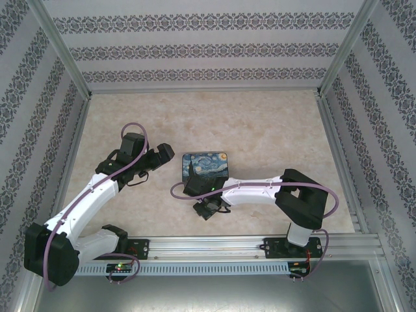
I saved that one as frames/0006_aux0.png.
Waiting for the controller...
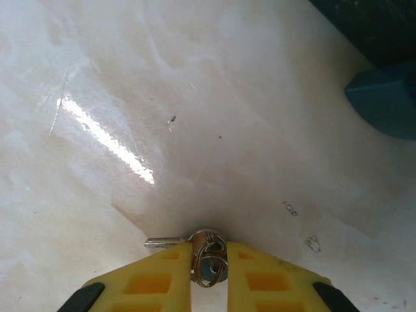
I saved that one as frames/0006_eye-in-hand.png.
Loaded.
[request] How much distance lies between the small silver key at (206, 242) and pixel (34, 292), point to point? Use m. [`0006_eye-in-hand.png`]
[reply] 0.077 m
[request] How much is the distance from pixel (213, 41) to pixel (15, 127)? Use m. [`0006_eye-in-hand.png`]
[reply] 0.073 m
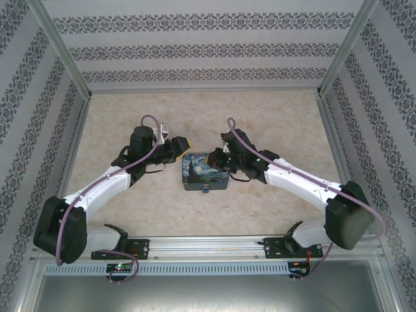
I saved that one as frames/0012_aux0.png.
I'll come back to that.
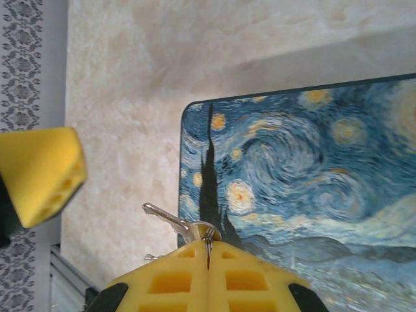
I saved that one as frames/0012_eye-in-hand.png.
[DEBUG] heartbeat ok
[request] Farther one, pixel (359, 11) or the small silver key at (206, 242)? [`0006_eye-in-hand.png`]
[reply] the small silver key at (206, 242)
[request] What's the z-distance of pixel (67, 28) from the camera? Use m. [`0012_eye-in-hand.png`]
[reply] 0.567 m
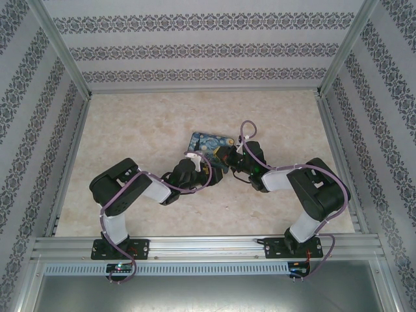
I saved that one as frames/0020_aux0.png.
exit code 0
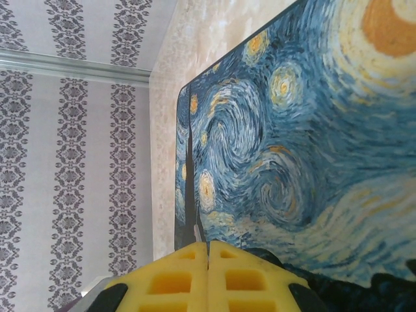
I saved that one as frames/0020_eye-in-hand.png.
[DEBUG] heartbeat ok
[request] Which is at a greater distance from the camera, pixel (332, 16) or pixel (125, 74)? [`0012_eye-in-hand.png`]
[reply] pixel (125, 74)
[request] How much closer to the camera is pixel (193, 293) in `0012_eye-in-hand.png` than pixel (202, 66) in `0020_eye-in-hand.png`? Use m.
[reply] 0.293 m
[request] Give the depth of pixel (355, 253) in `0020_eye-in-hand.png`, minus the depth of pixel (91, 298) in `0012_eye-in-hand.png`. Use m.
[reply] -0.406 m
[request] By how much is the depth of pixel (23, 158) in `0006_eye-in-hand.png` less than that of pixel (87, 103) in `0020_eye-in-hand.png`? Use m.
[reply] 0.635 m
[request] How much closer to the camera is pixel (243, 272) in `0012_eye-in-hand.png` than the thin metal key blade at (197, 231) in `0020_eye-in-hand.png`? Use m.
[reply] 0.079 m
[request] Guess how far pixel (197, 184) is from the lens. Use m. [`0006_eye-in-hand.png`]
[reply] 0.089 m
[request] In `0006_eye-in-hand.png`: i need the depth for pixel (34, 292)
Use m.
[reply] 0.105 m
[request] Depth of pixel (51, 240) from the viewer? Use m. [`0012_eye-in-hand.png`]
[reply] 0.623 m
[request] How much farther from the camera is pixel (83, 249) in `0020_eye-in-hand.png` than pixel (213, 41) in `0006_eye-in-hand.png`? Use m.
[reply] 0.570 m
